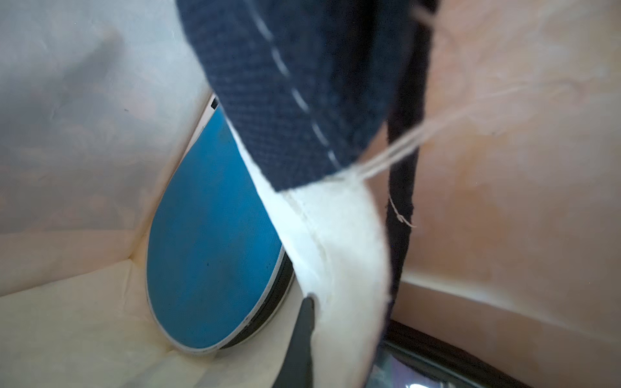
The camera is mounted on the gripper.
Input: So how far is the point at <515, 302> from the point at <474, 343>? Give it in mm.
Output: I'd say 30 millimeters.
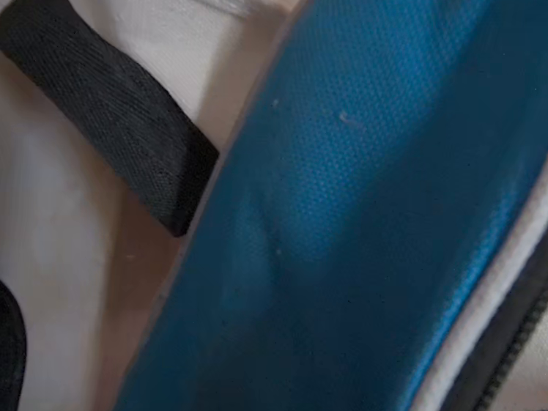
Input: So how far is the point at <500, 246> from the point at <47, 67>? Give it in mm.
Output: I'd say 131 millimeters.
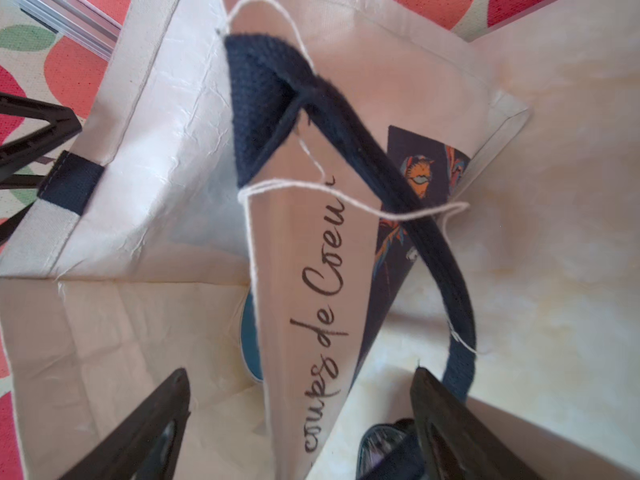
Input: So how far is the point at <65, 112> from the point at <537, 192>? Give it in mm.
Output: I'd say 361 millimeters.
